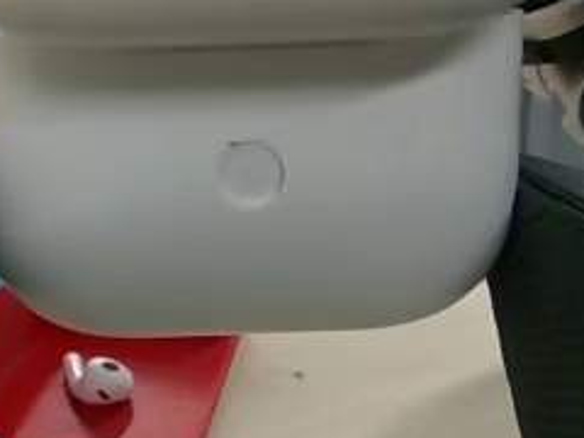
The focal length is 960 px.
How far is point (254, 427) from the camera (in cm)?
31.5
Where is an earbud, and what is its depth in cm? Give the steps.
Location: (100, 383)
Opposite edges: (64, 379), (132, 379)
Size in pixels = 132 − 64 = 68 px
True size ≈ 2.4 cm
Depth = focal length × true size ÷ size in pixels = 960 × 2.4 ÷ 68 = 33.9 cm
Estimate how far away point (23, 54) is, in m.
0.09
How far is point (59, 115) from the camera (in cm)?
8.5
